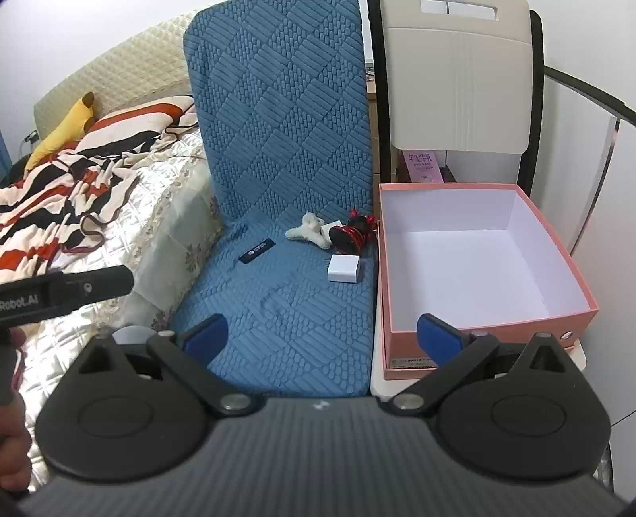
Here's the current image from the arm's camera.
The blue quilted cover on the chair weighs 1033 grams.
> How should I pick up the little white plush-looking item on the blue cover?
Close the gripper gently around its middle and lift it straight up, so it isn't squashed and the things beside it aren't knocked.
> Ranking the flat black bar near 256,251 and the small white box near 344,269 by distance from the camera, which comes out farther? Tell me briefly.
The flat black bar is further.
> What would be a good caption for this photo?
Gripper facing two chairs beside a bed
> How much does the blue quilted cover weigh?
1033 grams
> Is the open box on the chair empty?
Yes, there is nothing inside the open box.
